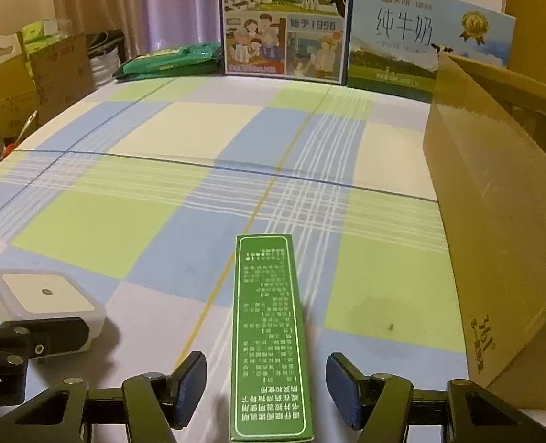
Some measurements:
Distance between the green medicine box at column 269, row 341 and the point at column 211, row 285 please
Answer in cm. 11.7
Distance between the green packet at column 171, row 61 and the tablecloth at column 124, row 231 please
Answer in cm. 45.7
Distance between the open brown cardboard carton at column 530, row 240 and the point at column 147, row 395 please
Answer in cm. 17.1
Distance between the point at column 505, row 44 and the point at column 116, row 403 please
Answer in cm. 65.7
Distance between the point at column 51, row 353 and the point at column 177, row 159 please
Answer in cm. 27.6
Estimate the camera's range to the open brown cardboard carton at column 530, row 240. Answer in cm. 14.0
